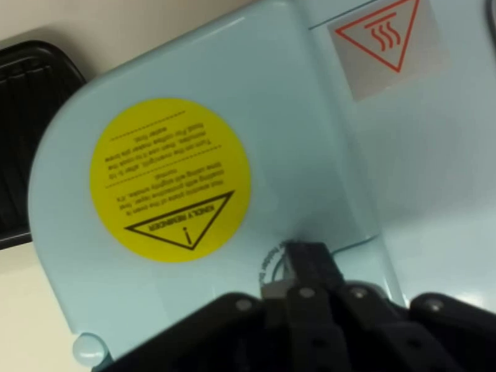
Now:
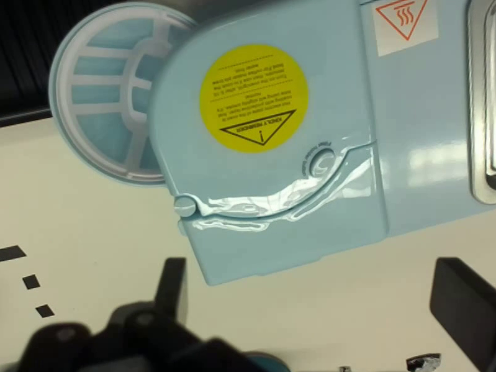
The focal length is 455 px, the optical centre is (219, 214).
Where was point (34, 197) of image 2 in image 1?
[12, 340]
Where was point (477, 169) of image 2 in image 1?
out of view
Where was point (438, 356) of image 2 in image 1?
out of view
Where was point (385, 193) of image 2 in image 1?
hidden
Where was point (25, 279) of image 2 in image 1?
out of view
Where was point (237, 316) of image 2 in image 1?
out of view
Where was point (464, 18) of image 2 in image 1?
[489, 27]
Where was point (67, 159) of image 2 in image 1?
[48, 294]
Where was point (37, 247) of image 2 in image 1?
out of view
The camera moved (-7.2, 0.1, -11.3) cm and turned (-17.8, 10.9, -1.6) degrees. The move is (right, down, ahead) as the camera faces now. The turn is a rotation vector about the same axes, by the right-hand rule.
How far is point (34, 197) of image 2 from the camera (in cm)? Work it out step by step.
Match in image 1: (12, 340)
Lens distortion: small
With the camera's turn undone = (12, 340) rotated by (17.8, -10.9, 1.6) degrees = (-96, 193)
Parallax in x = -96 − 34 = -130 px
Pixels from centre = -96 − 219 = -315 px
Depth = (focal length × move right − pixels from centre × move ahead) / parallax = (455 × (-7.2) − (-315) × (-11.3)) / (-130) = (-3276 − 3559.5) / (-130) = -6835.5 / (-130) = 52.6 cm
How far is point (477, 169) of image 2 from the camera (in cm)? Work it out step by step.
Match in image 1: out of view, so can't triangulate
Depth ≈ 30.7 cm
